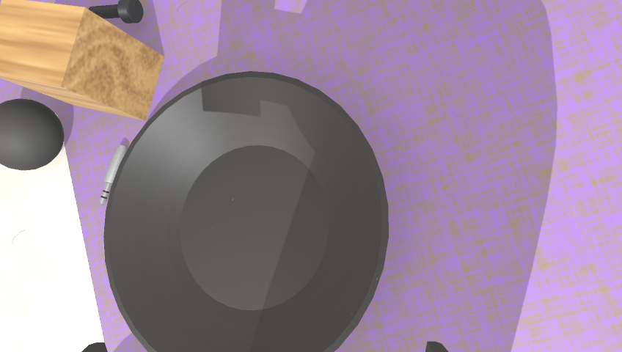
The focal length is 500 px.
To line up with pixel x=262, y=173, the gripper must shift left.
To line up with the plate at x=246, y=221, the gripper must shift left.
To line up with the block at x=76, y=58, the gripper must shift left.
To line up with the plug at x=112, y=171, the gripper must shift left.
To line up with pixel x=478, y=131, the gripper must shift right.
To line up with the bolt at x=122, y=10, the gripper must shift left.
